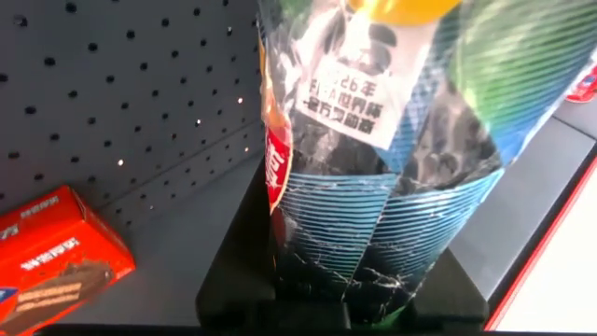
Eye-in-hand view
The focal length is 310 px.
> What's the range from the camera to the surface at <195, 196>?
roughly 34.1 centimetres
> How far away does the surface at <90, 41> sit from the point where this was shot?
roughly 18.7 centimetres
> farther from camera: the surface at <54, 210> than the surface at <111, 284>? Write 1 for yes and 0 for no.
0
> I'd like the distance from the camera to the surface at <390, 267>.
roughly 6.2 centimetres
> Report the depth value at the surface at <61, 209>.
roughly 21.7 centimetres
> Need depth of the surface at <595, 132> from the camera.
roughly 47.2 centimetres
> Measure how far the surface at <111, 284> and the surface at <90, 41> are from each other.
roughly 21.2 centimetres
